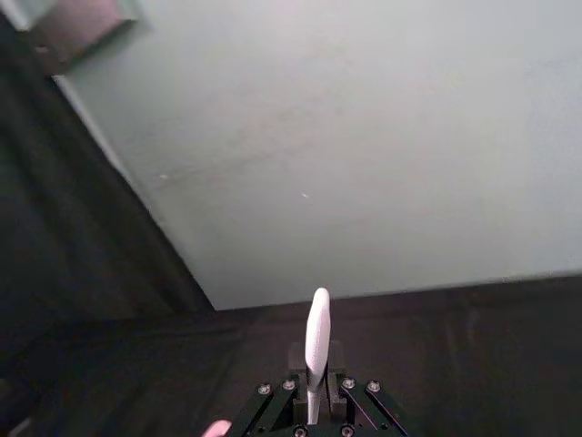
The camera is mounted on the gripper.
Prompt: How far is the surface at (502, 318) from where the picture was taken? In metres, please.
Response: approximately 0.347 m

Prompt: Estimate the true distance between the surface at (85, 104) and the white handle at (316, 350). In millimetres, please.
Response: approximately 902 mm

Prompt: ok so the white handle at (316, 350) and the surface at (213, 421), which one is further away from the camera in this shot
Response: the surface at (213, 421)

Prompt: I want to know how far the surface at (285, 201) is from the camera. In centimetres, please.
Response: approximately 79.7 cm

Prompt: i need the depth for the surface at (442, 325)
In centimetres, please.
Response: approximately 36.8 cm

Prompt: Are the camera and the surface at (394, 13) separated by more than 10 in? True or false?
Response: true

